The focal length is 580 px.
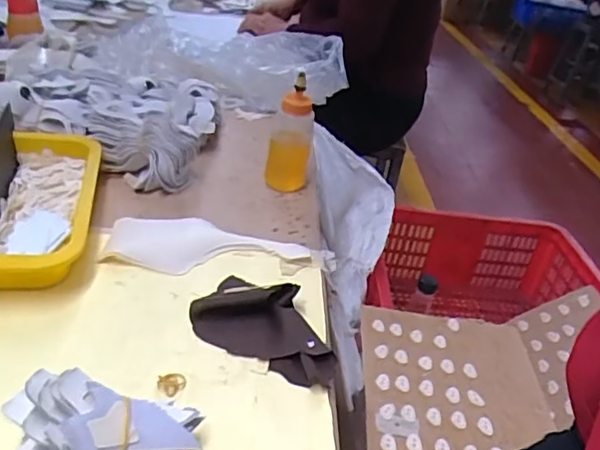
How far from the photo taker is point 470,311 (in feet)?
4.034

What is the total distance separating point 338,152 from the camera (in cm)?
93.2

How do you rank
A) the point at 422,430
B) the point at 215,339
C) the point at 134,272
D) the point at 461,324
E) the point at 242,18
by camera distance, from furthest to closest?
the point at 242,18
the point at 461,324
the point at 422,430
the point at 134,272
the point at 215,339

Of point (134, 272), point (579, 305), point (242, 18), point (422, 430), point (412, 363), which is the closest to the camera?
point (134, 272)

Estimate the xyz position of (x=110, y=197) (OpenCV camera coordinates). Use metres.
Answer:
(-0.211, -0.031, 0.650)

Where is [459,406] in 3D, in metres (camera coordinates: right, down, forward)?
(0.199, 0.227, 0.731)

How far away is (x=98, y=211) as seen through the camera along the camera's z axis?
620 mm

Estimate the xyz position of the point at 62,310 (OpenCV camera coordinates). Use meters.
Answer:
(-0.199, 0.072, 0.489)

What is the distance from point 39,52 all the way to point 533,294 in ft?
3.413

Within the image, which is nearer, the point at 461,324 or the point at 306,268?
the point at 306,268

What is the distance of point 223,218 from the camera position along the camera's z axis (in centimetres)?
66.1

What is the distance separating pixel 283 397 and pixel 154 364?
10.3 cm

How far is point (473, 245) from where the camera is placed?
48.68 inches

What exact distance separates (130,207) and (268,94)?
1.362 ft

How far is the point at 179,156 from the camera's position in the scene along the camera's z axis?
0.664 meters

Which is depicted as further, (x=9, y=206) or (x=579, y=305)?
(x=579, y=305)

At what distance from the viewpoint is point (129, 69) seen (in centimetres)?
98.8

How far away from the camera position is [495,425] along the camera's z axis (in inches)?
28.15

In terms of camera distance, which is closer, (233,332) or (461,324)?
(233,332)

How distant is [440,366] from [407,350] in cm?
5.0

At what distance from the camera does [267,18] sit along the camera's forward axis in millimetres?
1613

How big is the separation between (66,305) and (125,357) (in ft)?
0.268

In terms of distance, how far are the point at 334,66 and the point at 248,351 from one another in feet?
1.906
